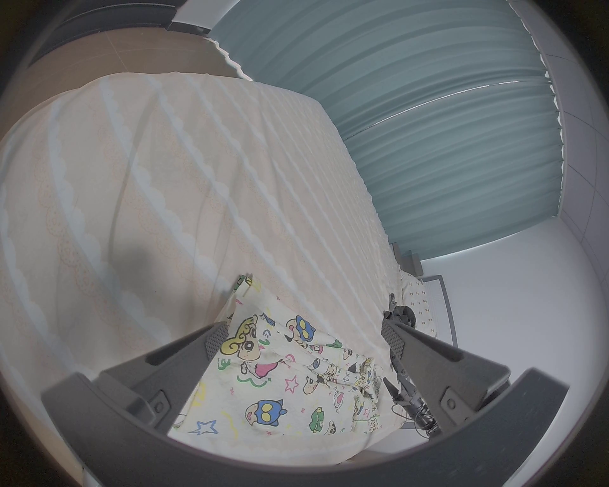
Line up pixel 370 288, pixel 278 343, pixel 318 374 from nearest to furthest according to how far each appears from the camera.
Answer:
1. pixel 278 343
2. pixel 318 374
3. pixel 370 288

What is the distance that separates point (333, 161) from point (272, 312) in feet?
2.146

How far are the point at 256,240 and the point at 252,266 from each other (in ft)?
0.123

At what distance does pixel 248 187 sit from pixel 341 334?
34.8 cm

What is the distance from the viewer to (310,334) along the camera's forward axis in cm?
22.7

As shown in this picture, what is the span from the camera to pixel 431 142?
0.979 m

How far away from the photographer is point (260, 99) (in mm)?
330

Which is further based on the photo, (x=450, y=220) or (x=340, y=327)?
(x=450, y=220)

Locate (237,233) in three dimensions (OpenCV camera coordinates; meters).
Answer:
(-0.084, -0.013, 0.201)

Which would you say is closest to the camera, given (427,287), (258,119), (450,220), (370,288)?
(258,119)

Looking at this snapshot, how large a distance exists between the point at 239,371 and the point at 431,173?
67.60 inches

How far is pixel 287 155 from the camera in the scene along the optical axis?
0.359 meters

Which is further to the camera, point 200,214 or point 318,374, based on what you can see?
point 318,374

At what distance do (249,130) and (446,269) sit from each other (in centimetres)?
219.7

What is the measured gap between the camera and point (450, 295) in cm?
127.1

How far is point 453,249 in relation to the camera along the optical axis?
1529 millimetres

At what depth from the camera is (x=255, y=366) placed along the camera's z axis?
5.62 inches

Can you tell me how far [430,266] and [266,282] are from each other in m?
2.161

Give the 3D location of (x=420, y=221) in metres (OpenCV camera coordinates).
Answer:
(1.219, -0.231, 1.482)

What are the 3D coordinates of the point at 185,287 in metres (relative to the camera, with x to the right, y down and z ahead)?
(-0.111, 0.041, 0.133)

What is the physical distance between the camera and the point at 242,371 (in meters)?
0.129

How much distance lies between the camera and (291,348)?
0.569ft

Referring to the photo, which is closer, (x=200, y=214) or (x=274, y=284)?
(x=200, y=214)
